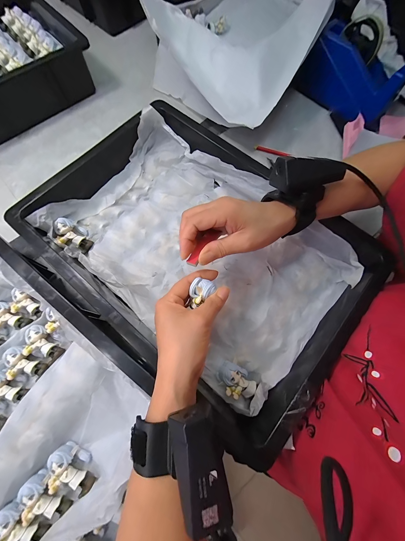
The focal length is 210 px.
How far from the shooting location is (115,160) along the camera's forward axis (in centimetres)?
37.5

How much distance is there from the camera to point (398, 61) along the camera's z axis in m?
0.373

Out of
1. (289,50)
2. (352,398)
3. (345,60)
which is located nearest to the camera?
(352,398)

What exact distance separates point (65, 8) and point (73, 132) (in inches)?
16.92

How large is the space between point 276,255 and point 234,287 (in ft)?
0.294

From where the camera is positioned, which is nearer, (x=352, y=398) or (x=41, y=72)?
(x=352, y=398)

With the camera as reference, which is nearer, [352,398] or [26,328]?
[352,398]

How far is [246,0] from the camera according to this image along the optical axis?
52.9 centimetres

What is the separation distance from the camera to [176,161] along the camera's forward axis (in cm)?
38.6

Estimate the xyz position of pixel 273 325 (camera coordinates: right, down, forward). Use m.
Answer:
(0.102, 0.080, 0.298)

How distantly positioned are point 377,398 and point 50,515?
381mm

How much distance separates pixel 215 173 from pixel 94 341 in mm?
312

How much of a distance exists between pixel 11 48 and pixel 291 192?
2.240ft

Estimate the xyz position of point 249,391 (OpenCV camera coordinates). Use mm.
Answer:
(60, 155, 262)

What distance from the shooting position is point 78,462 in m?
0.266

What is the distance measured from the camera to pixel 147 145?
1.241 ft

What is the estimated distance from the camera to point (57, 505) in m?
0.243

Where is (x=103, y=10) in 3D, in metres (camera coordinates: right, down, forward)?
(-0.236, -0.620, 0.504)

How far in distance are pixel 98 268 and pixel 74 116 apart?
39.1 centimetres

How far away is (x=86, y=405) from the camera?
0.266m

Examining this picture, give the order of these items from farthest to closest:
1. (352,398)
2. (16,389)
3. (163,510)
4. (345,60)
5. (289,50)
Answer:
1. (289,50)
2. (345,60)
3. (16,389)
4. (352,398)
5. (163,510)

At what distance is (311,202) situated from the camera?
22.4cm

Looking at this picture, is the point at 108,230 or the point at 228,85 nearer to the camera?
the point at 108,230
